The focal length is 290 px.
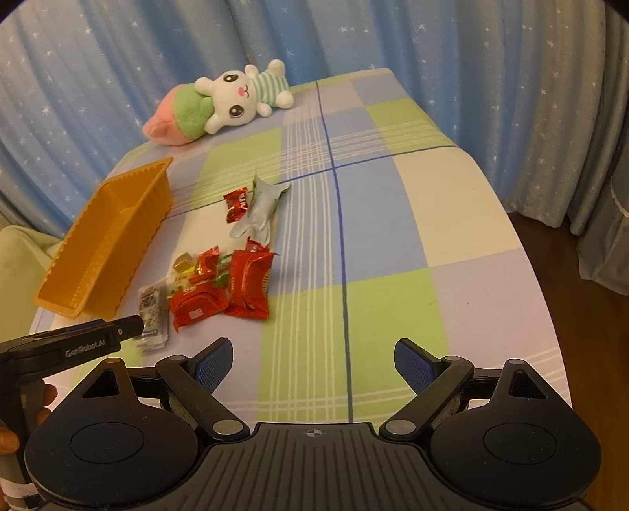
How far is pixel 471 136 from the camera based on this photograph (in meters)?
0.78

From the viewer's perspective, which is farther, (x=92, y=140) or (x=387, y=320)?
(x=92, y=140)

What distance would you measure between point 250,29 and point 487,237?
700mm

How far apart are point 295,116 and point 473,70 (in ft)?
1.83

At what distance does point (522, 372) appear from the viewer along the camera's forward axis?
71mm

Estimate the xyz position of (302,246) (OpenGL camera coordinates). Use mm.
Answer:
(-11, 26, -297)

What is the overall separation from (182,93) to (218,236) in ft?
1.24

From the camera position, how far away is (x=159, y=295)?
11.35 inches

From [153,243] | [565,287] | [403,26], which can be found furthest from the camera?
[565,287]

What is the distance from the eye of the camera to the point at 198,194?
1.367 feet

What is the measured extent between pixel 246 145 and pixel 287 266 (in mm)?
292

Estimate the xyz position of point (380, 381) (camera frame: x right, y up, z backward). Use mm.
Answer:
(48, -79, -200)

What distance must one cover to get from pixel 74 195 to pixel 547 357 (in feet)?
4.89

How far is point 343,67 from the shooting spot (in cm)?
61.0

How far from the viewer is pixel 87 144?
0.74 m

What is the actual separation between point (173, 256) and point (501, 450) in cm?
38.3

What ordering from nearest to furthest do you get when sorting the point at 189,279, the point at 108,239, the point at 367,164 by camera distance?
the point at 189,279 → the point at 367,164 → the point at 108,239

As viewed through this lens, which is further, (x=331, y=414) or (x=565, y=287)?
(x=565, y=287)

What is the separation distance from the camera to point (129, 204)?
463mm

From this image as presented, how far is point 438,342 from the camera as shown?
0.665ft

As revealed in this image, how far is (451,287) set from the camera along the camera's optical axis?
0.737 ft

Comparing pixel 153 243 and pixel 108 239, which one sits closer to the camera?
pixel 153 243

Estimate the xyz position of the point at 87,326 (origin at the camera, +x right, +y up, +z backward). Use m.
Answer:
(-0.157, -0.038, -0.158)
